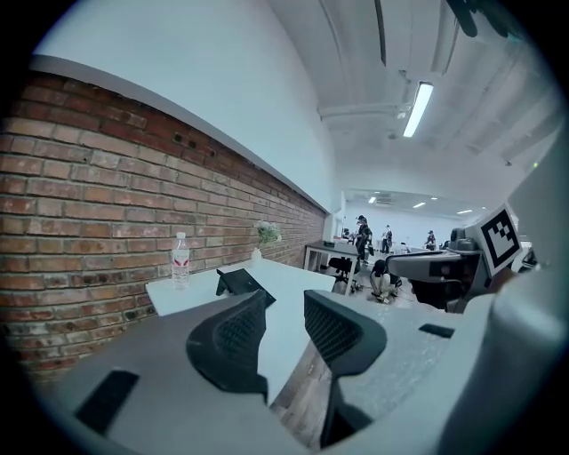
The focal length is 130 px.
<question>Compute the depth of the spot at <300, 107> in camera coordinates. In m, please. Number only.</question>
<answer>1.115</answer>
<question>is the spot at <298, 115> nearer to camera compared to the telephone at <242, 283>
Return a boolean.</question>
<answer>false</answer>
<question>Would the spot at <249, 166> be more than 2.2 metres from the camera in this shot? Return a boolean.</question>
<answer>false</answer>
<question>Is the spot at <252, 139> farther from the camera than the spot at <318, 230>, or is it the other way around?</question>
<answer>spot at <318, 230></answer>
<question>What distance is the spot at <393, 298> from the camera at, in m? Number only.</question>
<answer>1.940</answer>
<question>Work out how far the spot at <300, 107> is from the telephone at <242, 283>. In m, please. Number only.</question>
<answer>1.610</answer>
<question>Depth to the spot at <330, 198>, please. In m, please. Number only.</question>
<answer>2.814</answer>
